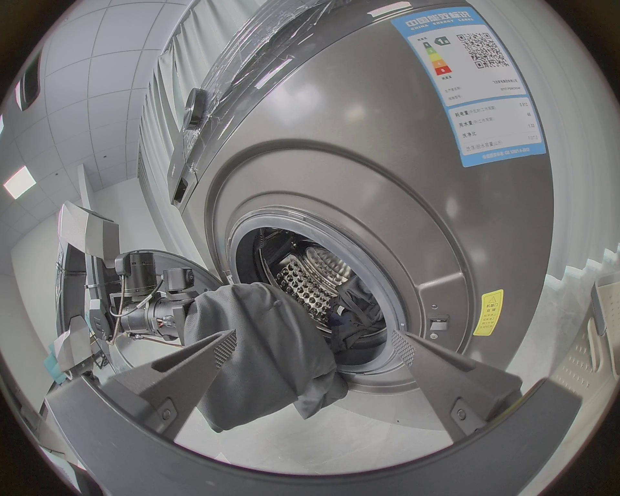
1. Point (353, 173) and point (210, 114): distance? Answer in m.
0.190
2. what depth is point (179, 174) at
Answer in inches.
10.3
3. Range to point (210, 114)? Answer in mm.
150
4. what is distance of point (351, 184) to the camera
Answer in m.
0.126
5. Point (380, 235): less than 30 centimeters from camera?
Yes.
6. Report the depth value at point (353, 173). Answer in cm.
12.0
